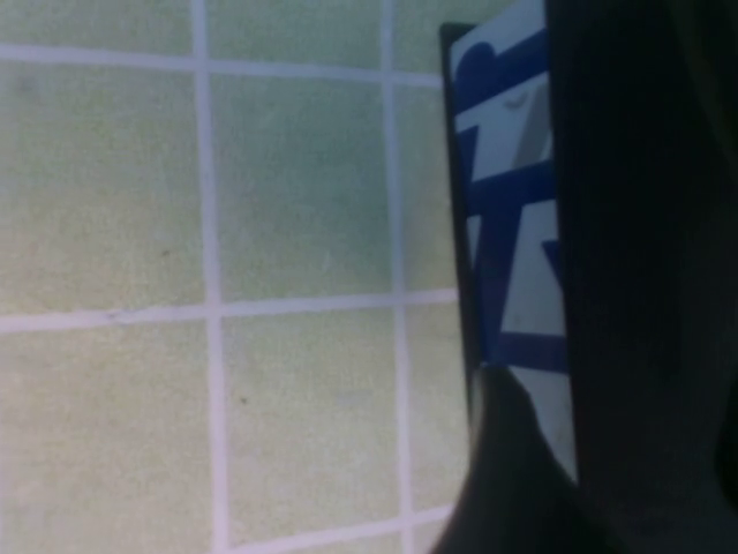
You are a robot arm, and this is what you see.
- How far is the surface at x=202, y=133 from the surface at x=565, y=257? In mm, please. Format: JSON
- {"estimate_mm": 74}
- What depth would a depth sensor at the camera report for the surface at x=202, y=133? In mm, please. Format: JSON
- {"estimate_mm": 139}
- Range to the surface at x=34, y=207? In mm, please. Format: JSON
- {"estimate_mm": 127}
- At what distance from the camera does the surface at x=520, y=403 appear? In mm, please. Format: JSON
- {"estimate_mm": 101}
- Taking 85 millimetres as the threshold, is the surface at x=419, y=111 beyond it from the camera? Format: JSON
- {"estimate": true}
